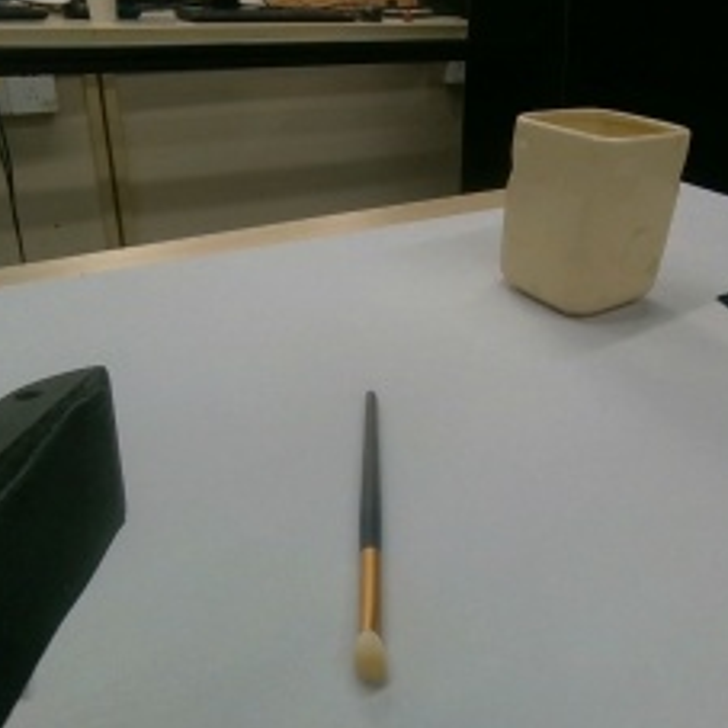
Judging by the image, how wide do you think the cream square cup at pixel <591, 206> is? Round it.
Maybe 10 cm.
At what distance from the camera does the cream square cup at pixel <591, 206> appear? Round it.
Roughly 39 cm from the viewpoint.
